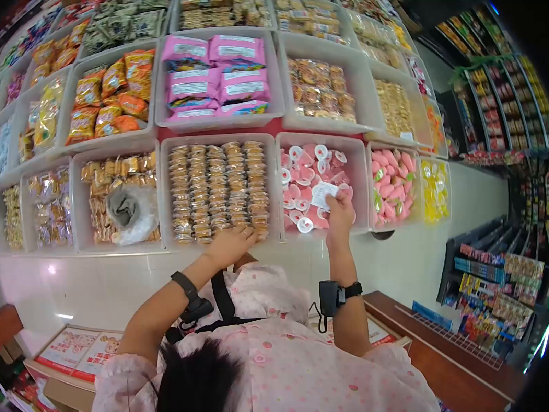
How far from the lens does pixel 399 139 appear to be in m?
0.648

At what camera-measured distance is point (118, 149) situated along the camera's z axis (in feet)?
1.578

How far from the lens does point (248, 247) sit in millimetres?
496

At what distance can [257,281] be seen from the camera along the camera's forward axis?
1.565 ft

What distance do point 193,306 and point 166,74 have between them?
56.7cm

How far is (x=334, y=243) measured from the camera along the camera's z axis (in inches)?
16.05

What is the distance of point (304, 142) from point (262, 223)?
0.283 meters

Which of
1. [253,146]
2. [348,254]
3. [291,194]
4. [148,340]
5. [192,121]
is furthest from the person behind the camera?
[291,194]

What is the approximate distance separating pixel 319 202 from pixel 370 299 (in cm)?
139.4

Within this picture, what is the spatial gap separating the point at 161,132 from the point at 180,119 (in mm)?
104

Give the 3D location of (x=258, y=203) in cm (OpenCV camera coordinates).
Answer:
(-4.2, -0.8, 57.0)

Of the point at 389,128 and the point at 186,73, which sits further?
the point at 389,128

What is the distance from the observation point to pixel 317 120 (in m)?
0.573

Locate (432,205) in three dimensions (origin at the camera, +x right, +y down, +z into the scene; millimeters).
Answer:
(688, -15, 728)

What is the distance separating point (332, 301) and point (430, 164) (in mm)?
829

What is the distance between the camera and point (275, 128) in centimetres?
59.8

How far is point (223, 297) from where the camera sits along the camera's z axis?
40.0 centimetres

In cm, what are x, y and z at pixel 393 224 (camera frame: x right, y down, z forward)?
(46.7, 6.5, 72.8)

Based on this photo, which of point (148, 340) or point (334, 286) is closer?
point (148, 340)

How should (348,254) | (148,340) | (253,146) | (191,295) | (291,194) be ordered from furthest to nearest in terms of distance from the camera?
1. (291,194)
2. (253,146)
3. (348,254)
4. (191,295)
5. (148,340)

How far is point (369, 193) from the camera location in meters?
0.622

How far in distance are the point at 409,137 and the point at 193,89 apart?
730 mm

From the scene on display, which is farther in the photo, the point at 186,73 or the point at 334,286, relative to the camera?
the point at 186,73
